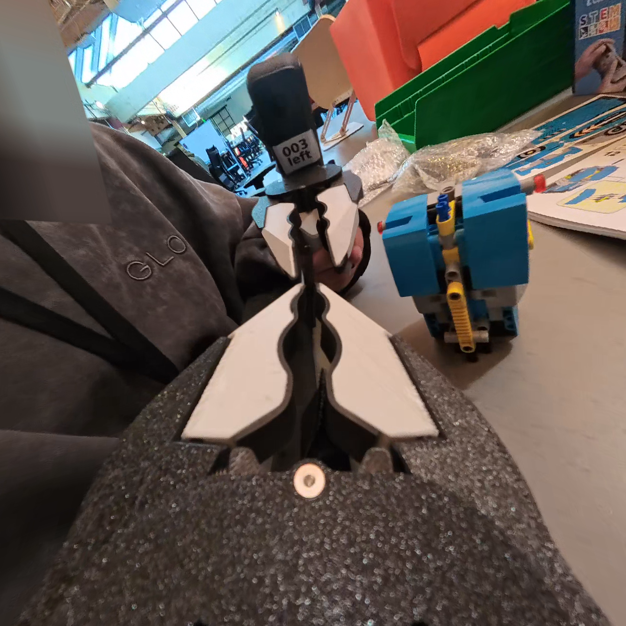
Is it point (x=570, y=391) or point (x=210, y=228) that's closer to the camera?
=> point (x=570, y=391)
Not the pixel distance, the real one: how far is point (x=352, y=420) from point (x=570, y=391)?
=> ~163 mm
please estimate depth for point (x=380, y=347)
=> ~90 mm
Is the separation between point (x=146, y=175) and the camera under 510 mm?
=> yes
